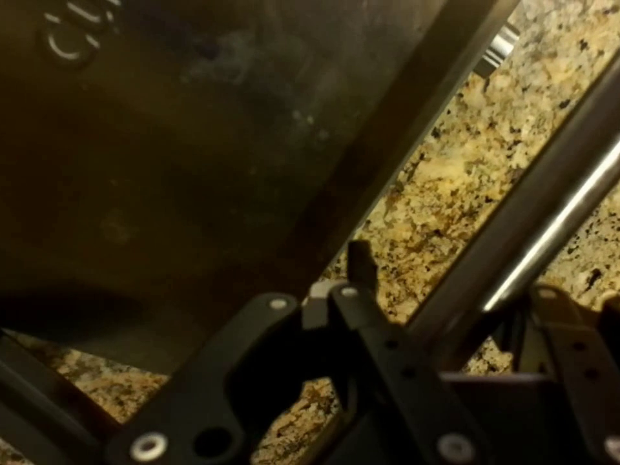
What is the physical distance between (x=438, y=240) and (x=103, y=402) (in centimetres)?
27.6

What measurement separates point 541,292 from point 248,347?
7.8cm

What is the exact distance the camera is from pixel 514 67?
30.2 centimetres

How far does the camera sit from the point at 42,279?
0.504ft

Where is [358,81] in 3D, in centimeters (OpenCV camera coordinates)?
(1.5, -4.6, 14.5)

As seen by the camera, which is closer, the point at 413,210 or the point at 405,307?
the point at 413,210

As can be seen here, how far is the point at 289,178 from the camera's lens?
154 millimetres

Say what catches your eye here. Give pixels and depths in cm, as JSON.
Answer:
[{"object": "metal bar handle", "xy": [569, 193], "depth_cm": 11.5}, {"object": "dark lid", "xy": [181, 161], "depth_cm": 14.4}]

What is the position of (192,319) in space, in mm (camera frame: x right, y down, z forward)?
(-42, 31, 172)

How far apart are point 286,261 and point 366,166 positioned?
0.04 meters

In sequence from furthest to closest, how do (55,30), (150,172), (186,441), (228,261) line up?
1. (228,261)
2. (150,172)
3. (55,30)
4. (186,441)

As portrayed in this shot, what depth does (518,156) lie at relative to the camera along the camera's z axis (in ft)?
1.08

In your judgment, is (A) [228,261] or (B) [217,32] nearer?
(B) [217,32]

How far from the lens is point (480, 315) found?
12.5 centimetres

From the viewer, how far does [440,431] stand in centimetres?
7.3

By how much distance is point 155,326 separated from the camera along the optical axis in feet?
0.56

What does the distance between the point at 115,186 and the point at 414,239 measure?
241mm

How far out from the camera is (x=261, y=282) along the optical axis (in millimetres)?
171
